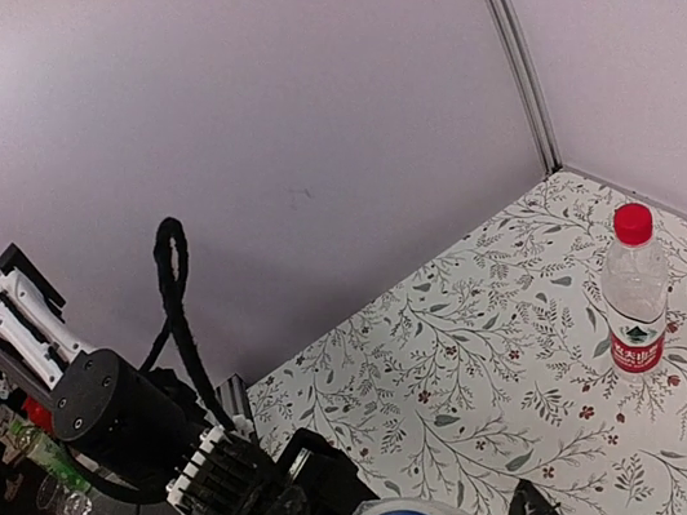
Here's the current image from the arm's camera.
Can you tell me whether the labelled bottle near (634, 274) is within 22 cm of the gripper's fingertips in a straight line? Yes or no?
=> No
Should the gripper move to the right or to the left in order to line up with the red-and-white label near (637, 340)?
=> Right
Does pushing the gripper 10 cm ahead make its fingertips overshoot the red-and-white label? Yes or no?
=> No
